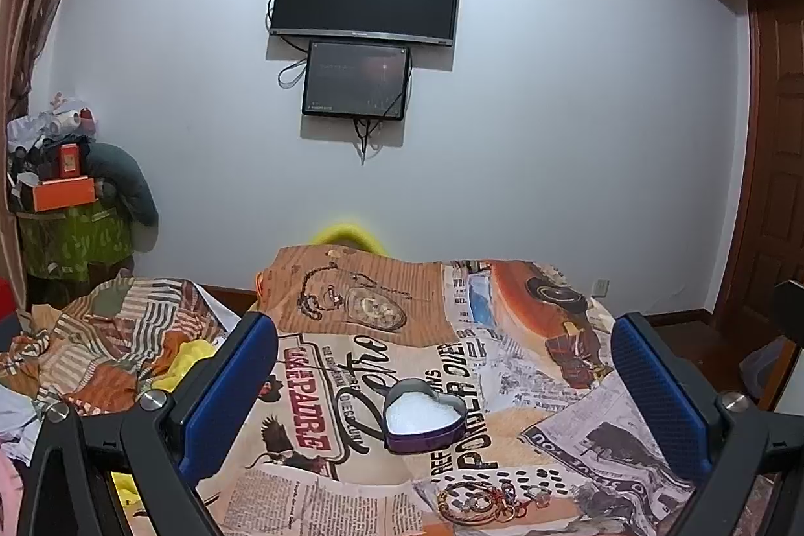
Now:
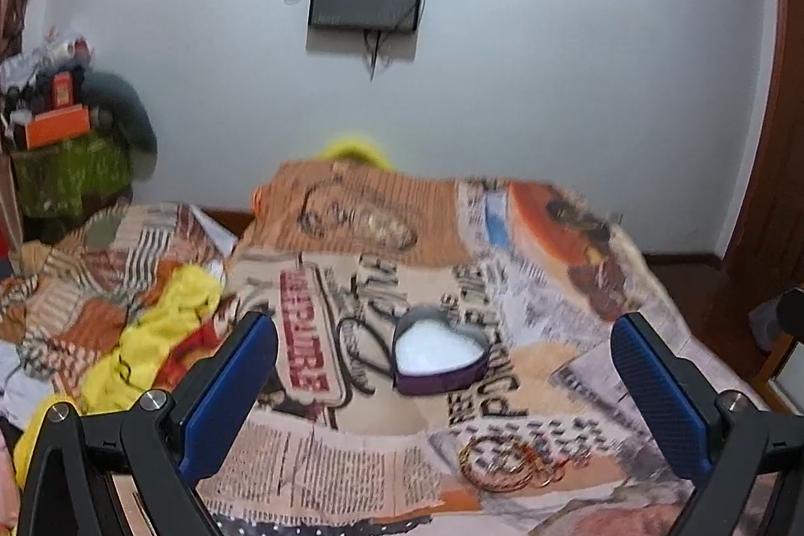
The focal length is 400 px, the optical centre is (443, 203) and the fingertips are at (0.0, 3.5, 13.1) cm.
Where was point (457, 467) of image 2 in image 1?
[436, 507]
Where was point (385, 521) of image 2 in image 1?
out of view
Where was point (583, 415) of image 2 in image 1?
[546, 466]
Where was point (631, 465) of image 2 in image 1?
[588, 504]
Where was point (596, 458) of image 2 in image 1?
[555, 499]
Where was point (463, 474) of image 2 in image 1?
[441, 511]
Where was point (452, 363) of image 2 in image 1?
[434, 426]
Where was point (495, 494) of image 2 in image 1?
[467, 527]
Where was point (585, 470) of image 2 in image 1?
[546, 508]
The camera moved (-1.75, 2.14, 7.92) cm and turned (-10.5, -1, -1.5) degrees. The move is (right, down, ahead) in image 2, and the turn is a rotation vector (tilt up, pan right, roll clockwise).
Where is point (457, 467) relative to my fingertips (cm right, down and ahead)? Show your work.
Same point in image 1: (436, 507)
Lens distortion: too large to triangulate
Estimated depth ≈ 24.7 cm
Right of the camera ≈ 1.0 cm
Down from the camera ≈ 19.5 cm
From the fingertips = (right, down, depth) - fingertips = (1.0, 19.5, 24.7) - (0.0, 3.5, 13.1) = (1.0, 16.0, 11.6) cm
Would the fingertips close on that exact spot? no
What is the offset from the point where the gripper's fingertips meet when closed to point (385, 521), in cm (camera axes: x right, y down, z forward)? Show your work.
Same point in image 1: out of view, so can't triangulate
Estimated depth ≈ 19.9 cm
Right of the camera ≈ -3.9 cm
Down from the camera ≈ 21.0 cm
From the fingertips = (right, down, depth) - fingertips = (-3.9, 21.0, 19.9) - (0.0, 3.5, 13.1) = (-3.9, 17.5, 6.8) cm
Would the fingertips close on that exact spot? no
